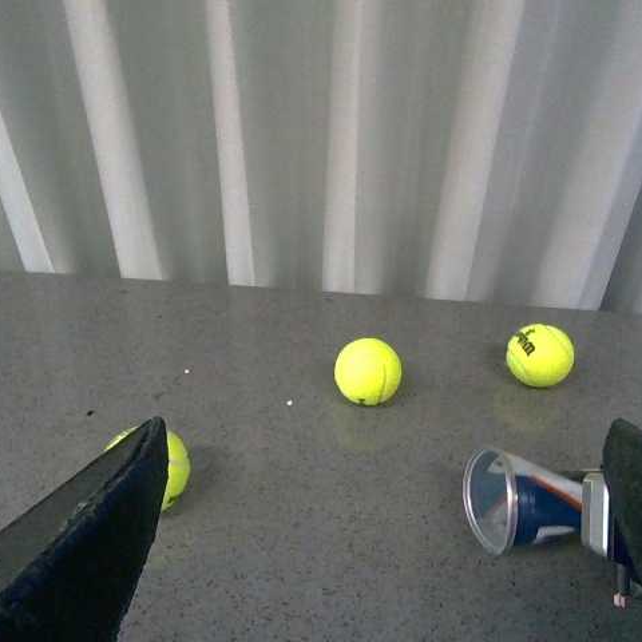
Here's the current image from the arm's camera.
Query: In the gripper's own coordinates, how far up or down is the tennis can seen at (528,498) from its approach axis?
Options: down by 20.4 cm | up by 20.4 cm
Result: down by 20.4 cm
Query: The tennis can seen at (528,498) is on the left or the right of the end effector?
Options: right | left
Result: right
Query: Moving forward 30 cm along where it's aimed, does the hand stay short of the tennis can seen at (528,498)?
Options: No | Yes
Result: No
